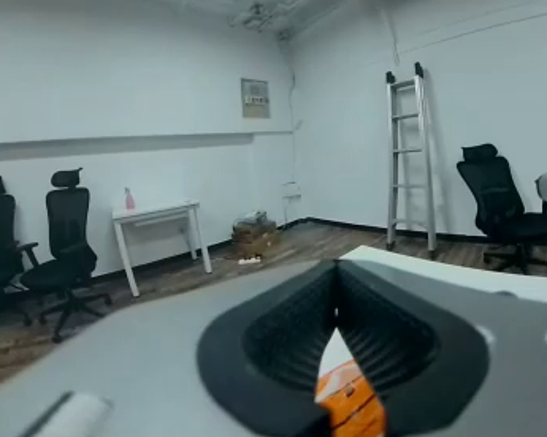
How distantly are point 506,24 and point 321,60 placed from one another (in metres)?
2.113

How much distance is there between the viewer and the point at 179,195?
256.3 centimetres

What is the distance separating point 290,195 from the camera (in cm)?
333.5

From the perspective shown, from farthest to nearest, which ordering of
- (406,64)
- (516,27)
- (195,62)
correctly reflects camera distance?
(195,62) → (406,64) → (516,27)

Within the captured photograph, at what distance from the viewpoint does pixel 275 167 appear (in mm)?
3143

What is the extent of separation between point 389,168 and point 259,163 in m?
1.592

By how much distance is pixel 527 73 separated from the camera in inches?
37.35

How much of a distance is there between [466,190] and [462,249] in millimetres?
537

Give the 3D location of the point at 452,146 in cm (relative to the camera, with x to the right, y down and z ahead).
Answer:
(157.5, -56.7, 166.7)

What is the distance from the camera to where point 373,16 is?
1.773 metres

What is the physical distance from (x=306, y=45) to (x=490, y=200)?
282.5cm

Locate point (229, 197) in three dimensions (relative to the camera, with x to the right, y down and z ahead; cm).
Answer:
(-52.0, -23.9, 287.5)

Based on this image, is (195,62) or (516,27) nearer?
(516,27)

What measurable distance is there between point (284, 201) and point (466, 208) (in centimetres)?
223.5

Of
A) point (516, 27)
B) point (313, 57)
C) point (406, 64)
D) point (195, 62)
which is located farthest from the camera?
point (313, 57)

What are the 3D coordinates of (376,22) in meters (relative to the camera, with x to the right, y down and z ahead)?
(1.012, -2.025, 1.777)

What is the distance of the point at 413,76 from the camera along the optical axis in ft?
5.644

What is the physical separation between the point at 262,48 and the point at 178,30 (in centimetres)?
110.9

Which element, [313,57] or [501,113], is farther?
[313,57]

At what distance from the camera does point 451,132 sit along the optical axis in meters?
1.635

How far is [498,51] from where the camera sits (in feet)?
3.439

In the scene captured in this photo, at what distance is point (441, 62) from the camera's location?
1.461 metres
